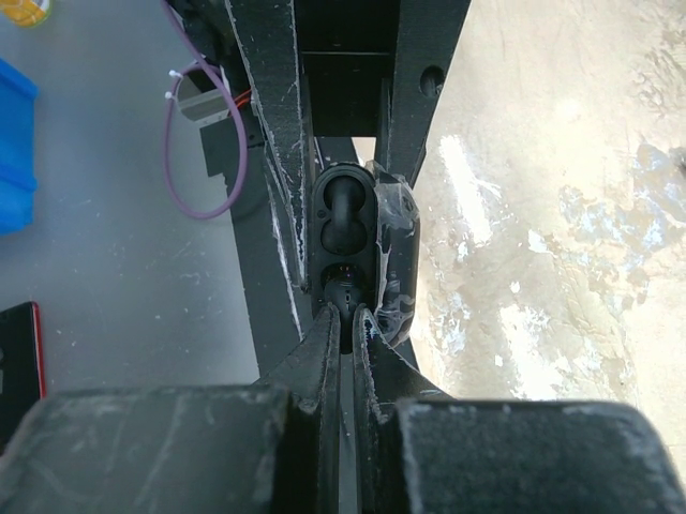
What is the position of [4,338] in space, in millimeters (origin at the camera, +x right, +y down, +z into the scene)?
(-392, 85, 471)

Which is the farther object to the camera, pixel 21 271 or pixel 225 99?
pixel 21 271

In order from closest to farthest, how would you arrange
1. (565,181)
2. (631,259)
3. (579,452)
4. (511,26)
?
(579,452) < (631,259) < (565,181) < (511,26)

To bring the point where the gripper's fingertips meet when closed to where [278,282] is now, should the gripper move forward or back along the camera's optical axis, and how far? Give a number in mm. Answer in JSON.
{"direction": "forward", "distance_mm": 282}

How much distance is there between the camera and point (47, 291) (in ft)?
1.59

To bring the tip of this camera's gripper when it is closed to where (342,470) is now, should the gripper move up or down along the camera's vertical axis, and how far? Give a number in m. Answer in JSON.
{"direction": "down", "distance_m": 0.169}

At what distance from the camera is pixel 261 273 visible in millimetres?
437

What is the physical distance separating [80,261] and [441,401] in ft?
1.81

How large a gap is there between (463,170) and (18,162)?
0.53 meters

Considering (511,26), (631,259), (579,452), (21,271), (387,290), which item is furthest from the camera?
(21,271)

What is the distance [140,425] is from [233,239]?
0.44 metres

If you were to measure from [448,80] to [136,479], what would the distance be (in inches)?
19.28

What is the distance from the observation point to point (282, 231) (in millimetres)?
443

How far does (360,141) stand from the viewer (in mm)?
458

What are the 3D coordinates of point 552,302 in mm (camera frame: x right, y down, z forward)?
(183, 35, 382)

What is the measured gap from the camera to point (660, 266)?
0.37 metres

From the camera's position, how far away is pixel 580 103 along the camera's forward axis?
420mm

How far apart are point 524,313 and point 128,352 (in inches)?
15.92

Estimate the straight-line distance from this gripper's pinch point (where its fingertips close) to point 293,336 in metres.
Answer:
0.28

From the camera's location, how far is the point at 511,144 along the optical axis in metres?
0.42

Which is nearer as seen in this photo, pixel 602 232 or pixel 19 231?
pixel 602 232

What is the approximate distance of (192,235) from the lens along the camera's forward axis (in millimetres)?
464

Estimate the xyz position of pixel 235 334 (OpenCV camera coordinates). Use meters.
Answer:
(-0.118, 0.072, 0.428)

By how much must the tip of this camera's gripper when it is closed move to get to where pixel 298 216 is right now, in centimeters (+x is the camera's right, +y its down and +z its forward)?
(-1.8, -3.5, 0.2)

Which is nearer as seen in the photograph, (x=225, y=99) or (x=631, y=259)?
(x=631, y=259)

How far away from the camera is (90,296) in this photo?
1.545 ft

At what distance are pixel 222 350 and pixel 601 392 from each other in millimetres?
353
